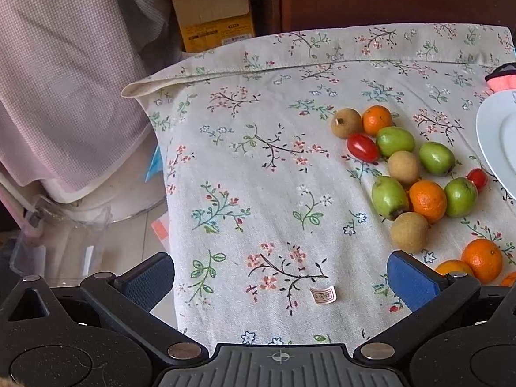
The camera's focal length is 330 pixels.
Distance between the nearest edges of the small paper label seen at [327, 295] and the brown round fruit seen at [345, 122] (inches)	5.5in
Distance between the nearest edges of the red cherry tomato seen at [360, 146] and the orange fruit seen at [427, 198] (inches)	1.9in
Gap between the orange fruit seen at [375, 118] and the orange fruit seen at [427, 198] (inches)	2.8in
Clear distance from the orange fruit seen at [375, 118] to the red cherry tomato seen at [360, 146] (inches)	0.5in
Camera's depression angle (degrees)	53°
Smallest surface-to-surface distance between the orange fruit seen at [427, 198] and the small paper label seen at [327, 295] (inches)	3.2in
